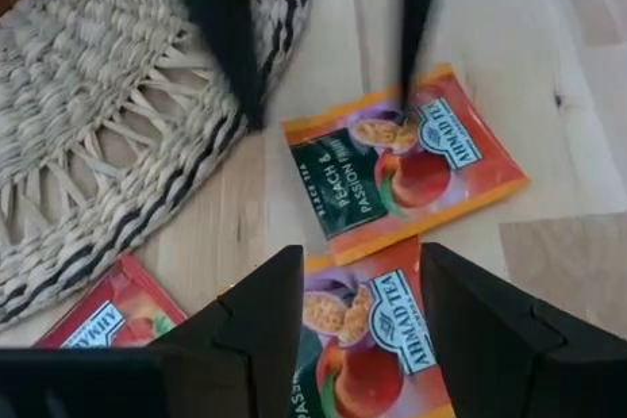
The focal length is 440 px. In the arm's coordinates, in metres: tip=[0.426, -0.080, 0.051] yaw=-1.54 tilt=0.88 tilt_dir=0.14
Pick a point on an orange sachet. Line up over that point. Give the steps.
Orange sachet: at (364, 334)
Going straight down, the gripper lands at: (373, 313)
Gap right in the image ~ -0.004 m
Gap up in the image ~ -0.007 m
Image right, in the arm's axes = (cos(yaw), sin(yaw)) = (cos(-1.54), sin(-1.54)) = (0.031, -1.000)
Image up, in the arm's axes = (-sin(yaw), cos(yaw)) = (1.000, 0.031)
Move = gap right * image right + gap up * image up = -0.004 * (0.031, -1.000) + (-0.007) * (1.000, 0.031) = (-0.007, 0.004) m
Target = tip + move = (0.426, -0.080) + (-0.007, 0.004) = (0.419, -0.076) m
Length of the move = sqrt((-0.007)**2 + 0.004**2) = 0.008 m
Lined up before moving (within 0.02 m)? 0.008 < 0.02, so yes
